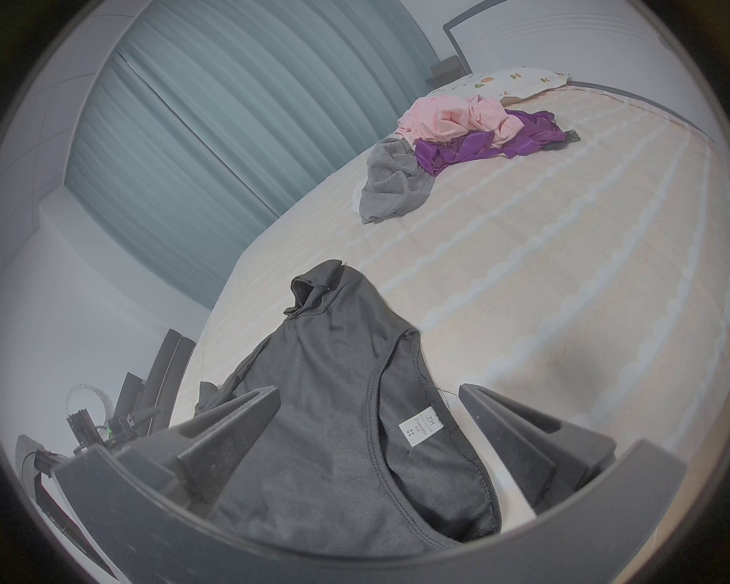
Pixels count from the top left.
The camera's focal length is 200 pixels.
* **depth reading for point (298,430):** 198 mm.
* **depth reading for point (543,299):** 138 mm.
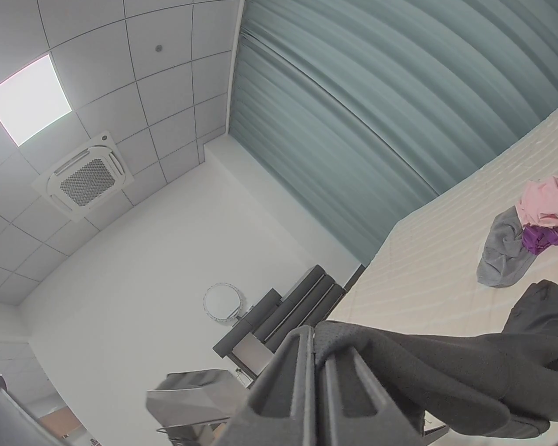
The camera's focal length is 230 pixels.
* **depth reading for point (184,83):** 2141 mm.
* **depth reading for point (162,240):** 3031 mm.
